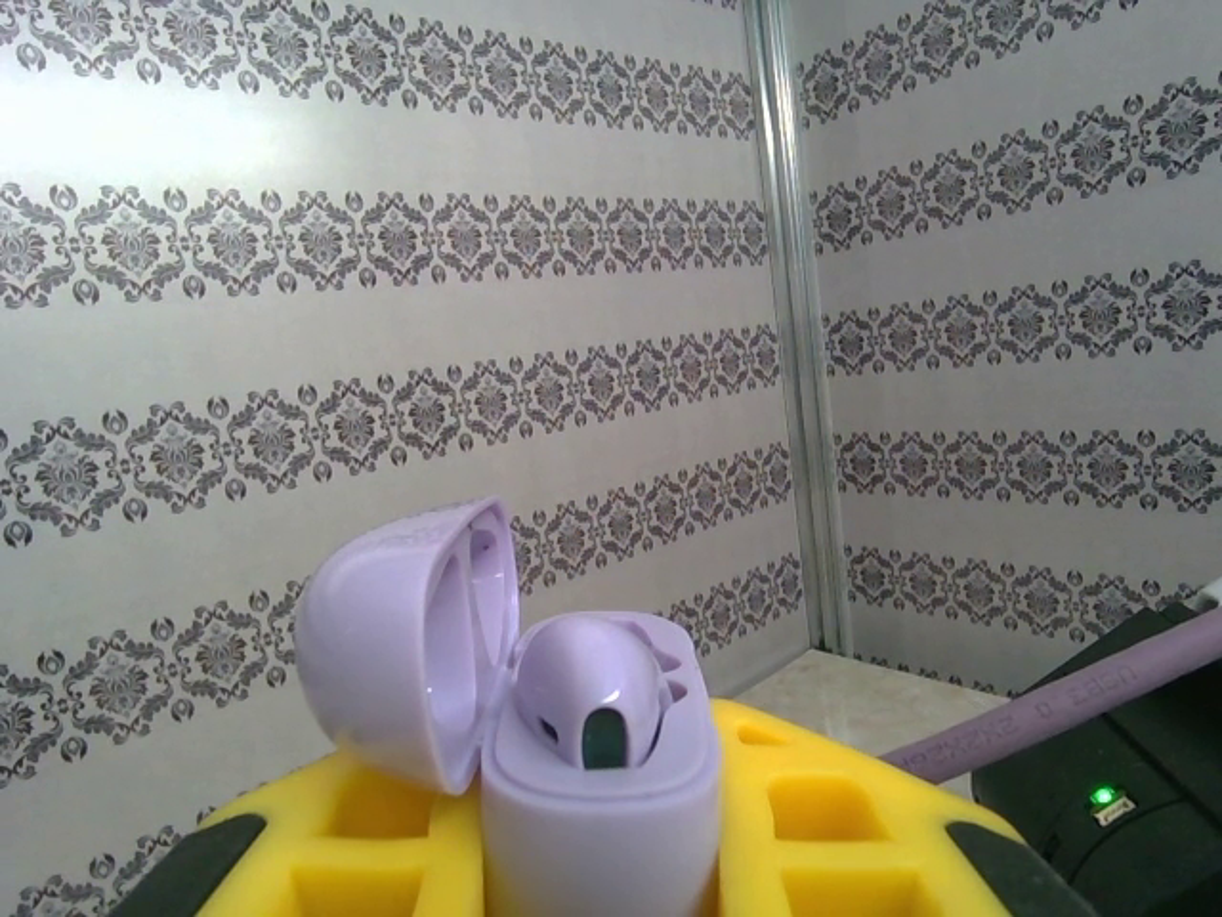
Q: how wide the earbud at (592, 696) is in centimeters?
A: 1.3
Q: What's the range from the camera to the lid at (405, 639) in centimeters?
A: 5.9
